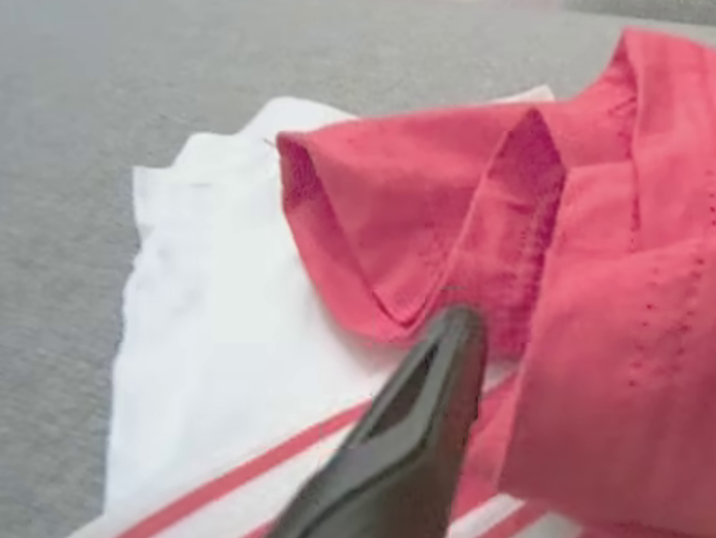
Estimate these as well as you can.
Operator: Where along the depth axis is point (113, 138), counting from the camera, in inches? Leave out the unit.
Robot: 11.1
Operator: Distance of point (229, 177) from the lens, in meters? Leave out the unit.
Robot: 0.227
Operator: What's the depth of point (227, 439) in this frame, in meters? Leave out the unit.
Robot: 0.165
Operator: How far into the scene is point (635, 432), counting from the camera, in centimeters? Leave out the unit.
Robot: 9.4
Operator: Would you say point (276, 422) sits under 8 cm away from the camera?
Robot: No
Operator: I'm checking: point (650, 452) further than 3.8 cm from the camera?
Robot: Yes
